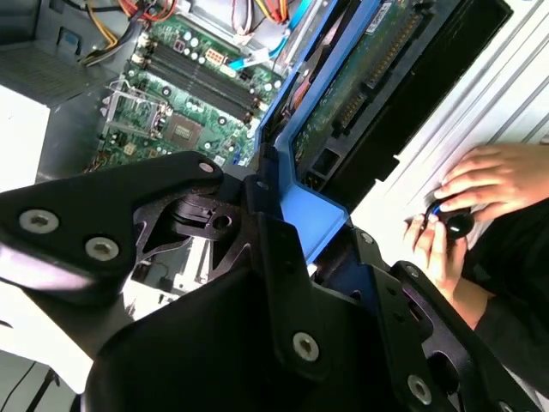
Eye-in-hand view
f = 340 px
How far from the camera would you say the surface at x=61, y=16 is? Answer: 377 mm
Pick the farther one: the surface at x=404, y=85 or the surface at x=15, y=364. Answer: The surface at x=15, y=364
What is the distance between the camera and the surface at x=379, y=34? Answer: 125 mm
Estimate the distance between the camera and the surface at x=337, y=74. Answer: 144 mm
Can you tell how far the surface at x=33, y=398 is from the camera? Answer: 1156 mm
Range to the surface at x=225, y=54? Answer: 388 mm
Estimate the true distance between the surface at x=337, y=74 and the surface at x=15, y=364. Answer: 1649 mm
